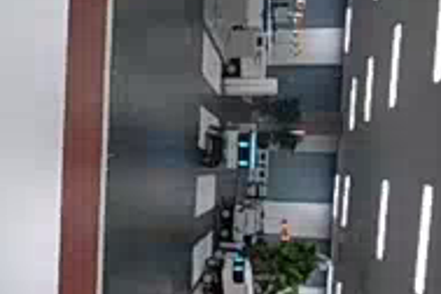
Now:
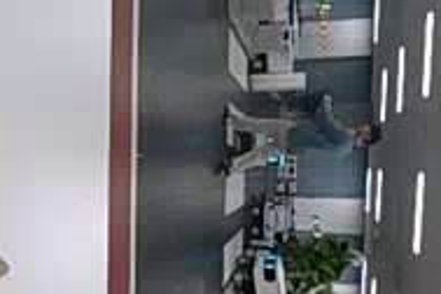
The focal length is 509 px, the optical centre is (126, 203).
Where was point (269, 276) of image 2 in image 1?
[237, 278]
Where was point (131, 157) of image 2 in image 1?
[102, 157]
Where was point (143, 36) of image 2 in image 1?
[117, 36]
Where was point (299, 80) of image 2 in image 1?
[271, 85]
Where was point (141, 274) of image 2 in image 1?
[109, 274]
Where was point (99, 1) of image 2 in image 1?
[55, 2]
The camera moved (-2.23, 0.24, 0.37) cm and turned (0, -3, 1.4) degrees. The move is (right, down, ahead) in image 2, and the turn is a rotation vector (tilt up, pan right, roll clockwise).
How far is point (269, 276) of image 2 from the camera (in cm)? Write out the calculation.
In image 1: (237, 278)
Lens distortion: small
Without the rotation = (237, 278) rotated by (0, 3, -1.4) degrees = (267, 276)
Shift in x = 267 - 269 = -2 px, too small to triangulate
Depth by eye: about 719.2 cm
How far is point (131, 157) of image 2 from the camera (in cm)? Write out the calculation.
In image 1: (102, 157)
Lens distortion: small
Without the rotation = (102, 157) rotated by (0, 3, -1.4) degrees = (128, 157)
Shift in x = 128 - 131 = -3 px, too small to triangulate
Depth by eye: about 313.5 cm
